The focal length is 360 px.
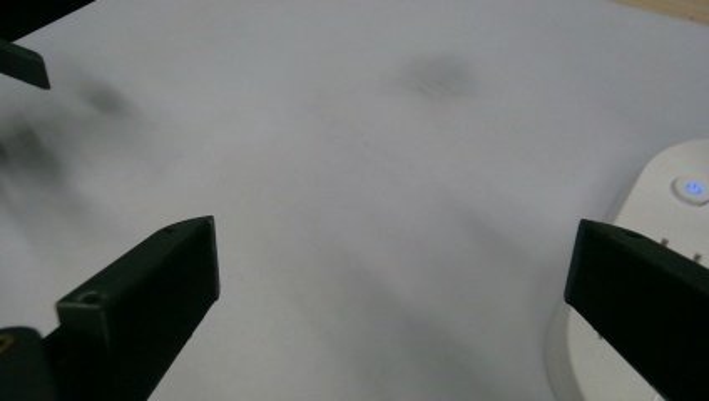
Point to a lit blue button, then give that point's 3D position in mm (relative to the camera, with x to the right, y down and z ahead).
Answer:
(691, 189), at (169, -5, 181)

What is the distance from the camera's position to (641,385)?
138 millimetres

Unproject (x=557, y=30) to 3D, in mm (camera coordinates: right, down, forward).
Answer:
(166, -138, 294)

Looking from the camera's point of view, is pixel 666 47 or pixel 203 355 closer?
pixel 203 355

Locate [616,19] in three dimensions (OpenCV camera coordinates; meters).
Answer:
(0.212, -0.146, 0.291)

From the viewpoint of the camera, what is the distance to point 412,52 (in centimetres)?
30.5

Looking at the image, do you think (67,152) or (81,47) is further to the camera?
(81,47)

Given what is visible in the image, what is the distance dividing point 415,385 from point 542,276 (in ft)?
0.290

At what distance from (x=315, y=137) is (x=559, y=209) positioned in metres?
0.169

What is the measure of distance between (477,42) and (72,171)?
0.346m

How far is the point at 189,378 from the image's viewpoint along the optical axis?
194 mm

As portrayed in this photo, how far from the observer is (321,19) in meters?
0.350

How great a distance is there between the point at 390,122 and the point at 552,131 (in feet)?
0.360

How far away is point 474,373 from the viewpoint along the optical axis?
0.175 metres

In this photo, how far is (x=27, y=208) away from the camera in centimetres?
27.7

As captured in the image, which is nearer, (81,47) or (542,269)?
(542,269)

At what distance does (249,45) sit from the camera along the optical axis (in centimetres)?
34.5

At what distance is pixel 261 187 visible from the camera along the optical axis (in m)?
0.254
